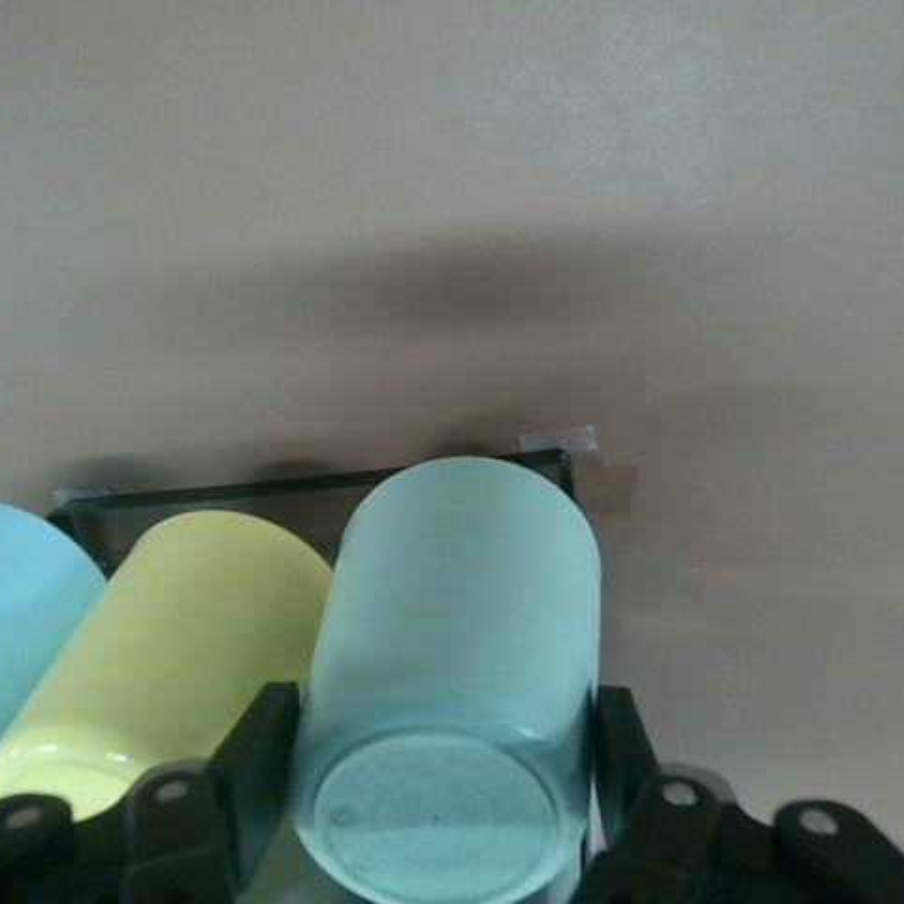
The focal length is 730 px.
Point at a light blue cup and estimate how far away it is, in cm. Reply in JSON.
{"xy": [439, 776], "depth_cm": 12.6}
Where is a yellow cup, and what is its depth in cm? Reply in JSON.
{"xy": [208, 613], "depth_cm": 19.4}
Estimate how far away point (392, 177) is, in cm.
26.2
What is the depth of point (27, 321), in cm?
29.2
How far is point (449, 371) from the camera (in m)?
0.287
